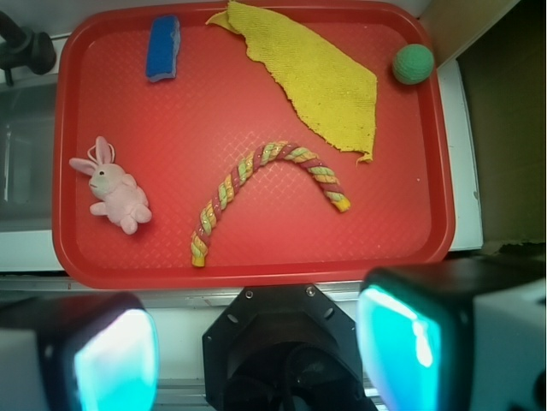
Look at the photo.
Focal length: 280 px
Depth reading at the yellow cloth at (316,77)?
Relative to the camera, the yellow cloth at (316,77) sits at a depth of 290 mm.
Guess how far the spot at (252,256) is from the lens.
From the viewpoint of this photo, the spot at (252,256) is 282 mm away.
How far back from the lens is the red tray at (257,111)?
From the lens, the red tray at (257,111) is about 293 mm away.
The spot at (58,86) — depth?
The picture puts the spot at (58,86) at a depth of 284 mm.
